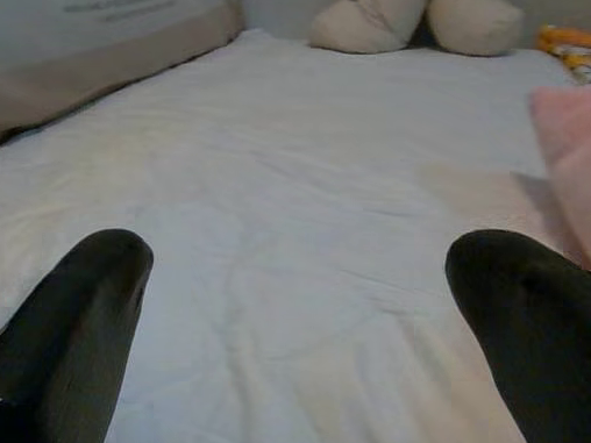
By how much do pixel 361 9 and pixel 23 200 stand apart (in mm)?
902

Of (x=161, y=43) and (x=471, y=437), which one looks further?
(x=161, y=43)

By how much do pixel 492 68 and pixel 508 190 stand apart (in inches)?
21.73

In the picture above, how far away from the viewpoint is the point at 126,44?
798mm

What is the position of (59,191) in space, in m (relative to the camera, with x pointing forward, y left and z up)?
(0.475, 0.244, 0.031)

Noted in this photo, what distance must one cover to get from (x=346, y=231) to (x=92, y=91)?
53.5cm

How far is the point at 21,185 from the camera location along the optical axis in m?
0.484

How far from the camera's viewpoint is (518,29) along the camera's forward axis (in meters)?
1.058

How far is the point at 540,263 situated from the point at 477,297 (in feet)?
0.053

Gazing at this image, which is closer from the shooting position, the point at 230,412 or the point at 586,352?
the point at 586,352

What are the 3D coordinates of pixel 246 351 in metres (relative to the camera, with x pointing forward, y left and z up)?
(0.298, 0.032, -0.082)

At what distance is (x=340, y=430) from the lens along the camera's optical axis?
26.0 cm

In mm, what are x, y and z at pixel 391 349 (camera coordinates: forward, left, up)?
(304, -60, -81)

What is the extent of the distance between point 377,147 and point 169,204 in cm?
27.9

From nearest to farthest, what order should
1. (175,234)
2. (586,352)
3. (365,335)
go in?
1. (586,352)
2. (365,335)
3. (175,234)

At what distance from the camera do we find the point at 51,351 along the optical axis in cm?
6.0

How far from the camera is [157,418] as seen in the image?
26.1 centimetres

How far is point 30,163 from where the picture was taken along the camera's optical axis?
530 mm

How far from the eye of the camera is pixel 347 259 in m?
0.386

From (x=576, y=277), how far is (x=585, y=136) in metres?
0.361

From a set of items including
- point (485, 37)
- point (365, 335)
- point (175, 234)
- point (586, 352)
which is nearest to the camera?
point (586, 352)

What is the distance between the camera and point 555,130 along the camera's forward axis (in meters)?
0.427

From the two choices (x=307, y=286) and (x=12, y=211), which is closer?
(x=307, y=286)
